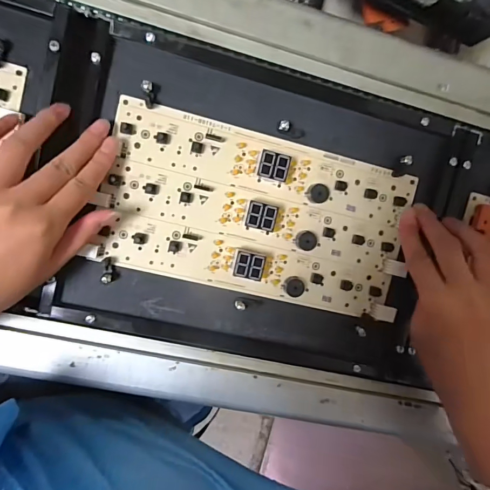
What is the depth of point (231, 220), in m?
0.298
